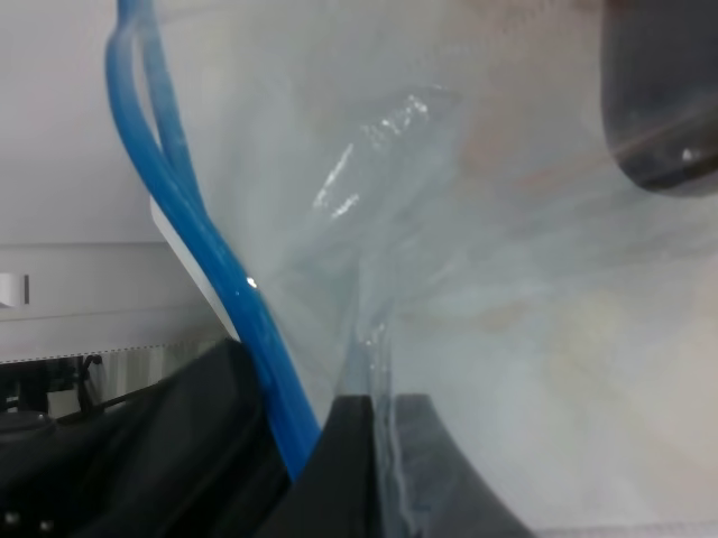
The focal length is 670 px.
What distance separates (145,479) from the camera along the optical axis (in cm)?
11.6

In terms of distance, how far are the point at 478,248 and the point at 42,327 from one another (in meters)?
1.671

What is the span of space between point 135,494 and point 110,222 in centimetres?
111.8

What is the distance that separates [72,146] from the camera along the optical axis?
3.190 feet

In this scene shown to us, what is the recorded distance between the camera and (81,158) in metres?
0.996

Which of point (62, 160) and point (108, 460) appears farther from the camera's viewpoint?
point (62, 160)

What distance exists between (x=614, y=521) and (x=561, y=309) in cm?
8.4

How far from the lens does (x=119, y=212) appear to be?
1123 millimetres

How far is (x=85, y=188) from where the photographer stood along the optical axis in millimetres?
1067

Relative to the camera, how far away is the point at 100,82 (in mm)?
864

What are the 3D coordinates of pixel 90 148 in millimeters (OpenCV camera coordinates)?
(-381, -179, 974)

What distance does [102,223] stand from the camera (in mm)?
1161

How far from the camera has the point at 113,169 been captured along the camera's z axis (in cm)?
101.8

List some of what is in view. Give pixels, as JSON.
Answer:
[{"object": "zipper strip", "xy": [191, 225]}]

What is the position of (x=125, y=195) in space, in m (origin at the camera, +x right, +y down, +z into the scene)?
(-0.367, -0.124, 1.078)
